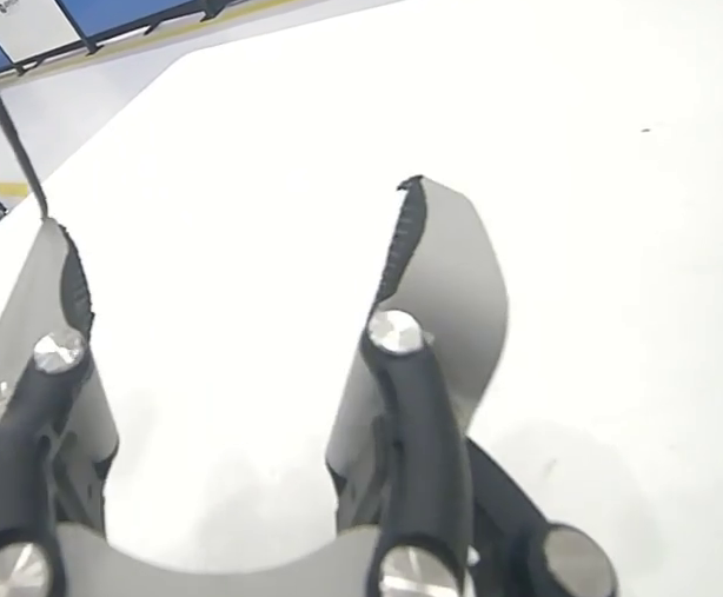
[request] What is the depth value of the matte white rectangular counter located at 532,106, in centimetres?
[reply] 32.5
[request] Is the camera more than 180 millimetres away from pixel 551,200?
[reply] yes
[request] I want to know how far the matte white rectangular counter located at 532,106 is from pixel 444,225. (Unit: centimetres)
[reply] 25.2
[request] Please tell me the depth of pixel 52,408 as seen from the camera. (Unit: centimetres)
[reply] 7.3
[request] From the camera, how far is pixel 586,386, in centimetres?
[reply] 21.7
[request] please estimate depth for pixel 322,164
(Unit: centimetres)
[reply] 35.9
